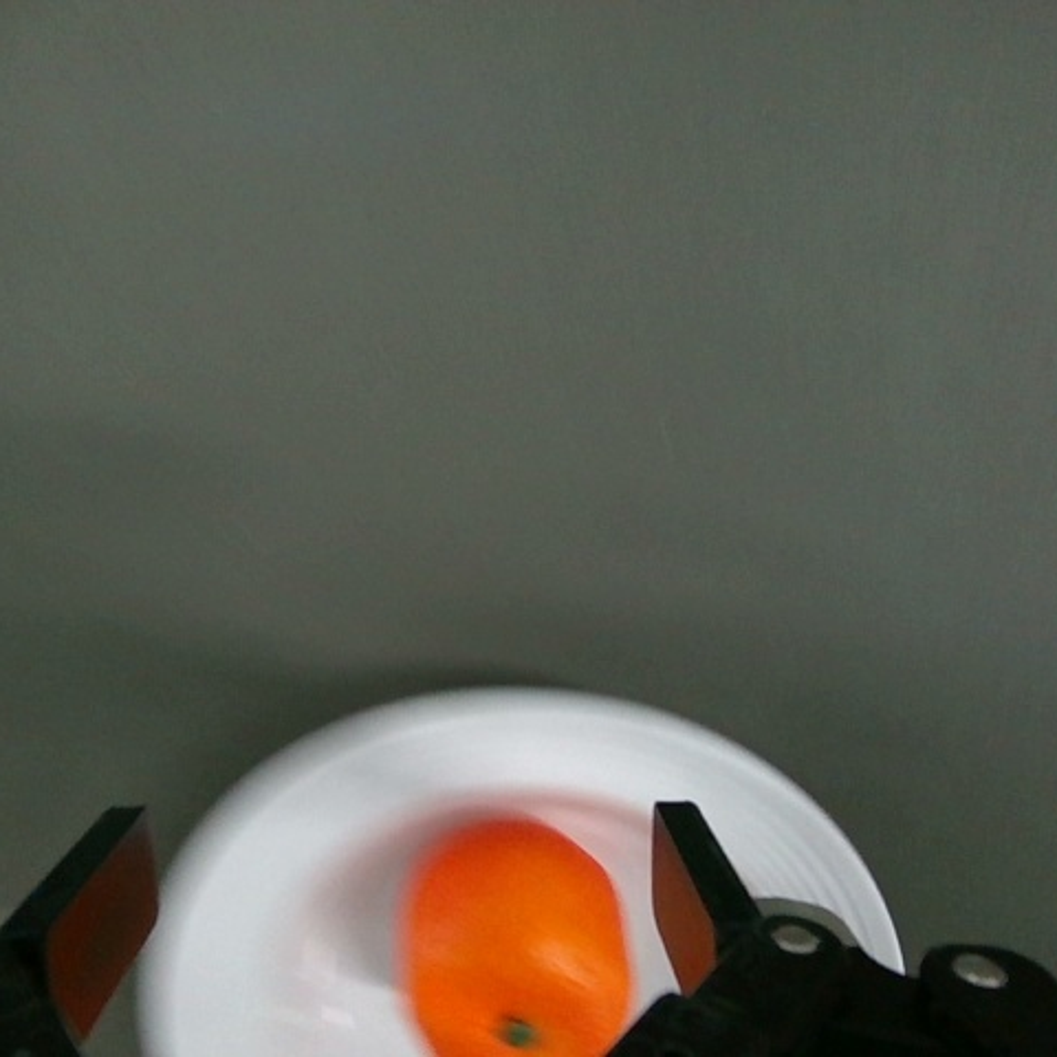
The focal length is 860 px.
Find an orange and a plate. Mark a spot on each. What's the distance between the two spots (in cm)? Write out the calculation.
Orange: pixel (514, 959), depth ≈ 21.4 cm
Plate: pixel (265, 959), depth ≈ 25.6 cm
Offset across the image ≈ 7.5 cm
Depth offset = 25.6 - 21.4 = 4.2 cm
Distance = √(offset across the image² + depth offset²) = √(7.5² + 4.2²) = 8.6 cm
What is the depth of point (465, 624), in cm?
25.5
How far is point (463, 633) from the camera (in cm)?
25.6
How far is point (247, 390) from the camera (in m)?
0.240
